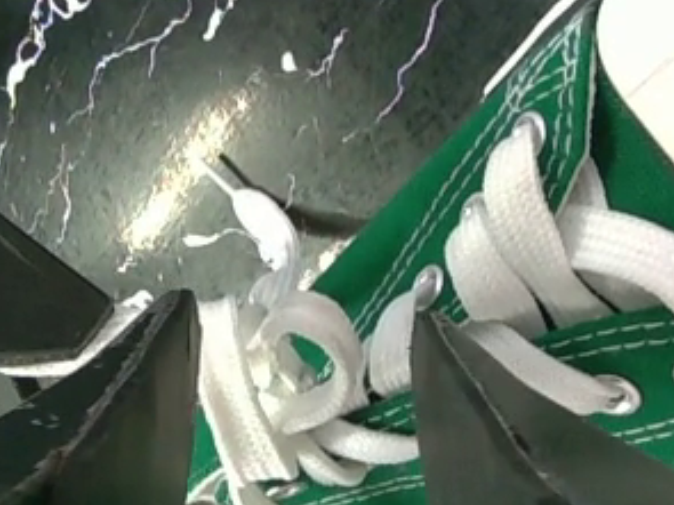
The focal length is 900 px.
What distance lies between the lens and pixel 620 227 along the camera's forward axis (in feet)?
0.452

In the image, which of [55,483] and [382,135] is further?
[382,135]

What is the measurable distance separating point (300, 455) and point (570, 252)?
0.196 ft

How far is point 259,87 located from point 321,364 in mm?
113

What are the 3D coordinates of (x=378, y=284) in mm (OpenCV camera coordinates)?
(8, 6, 183)

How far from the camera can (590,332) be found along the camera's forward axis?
0.146 meters

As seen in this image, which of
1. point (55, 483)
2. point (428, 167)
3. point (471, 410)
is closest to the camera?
point (55, 483)

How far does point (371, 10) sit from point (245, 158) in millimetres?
66

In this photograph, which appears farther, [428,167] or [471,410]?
[428,167]

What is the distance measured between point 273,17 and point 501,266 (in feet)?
0.408

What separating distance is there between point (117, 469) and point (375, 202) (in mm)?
156

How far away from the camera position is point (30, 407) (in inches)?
3.92

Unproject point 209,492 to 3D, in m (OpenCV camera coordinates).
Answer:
(-0.030, 0.056, 0.213)

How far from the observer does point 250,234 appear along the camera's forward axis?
0.879 feet

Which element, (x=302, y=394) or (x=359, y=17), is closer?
(x=302, y=394)

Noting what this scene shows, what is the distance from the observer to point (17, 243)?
0.543ft

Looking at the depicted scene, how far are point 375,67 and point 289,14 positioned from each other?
0.033 meters

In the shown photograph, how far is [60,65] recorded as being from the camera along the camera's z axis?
12.71 inches

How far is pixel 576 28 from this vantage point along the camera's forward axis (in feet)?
0.474

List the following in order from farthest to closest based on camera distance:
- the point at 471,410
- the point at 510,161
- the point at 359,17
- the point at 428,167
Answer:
1. the point at 359,17
2. the point at 428,167
3. the point at 510,161
4. the point at 471,410

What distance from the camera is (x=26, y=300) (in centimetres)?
16.4

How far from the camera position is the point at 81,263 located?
1.132ft

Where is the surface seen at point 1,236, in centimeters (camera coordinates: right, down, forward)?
(-6.3, -0.3, 16.5)
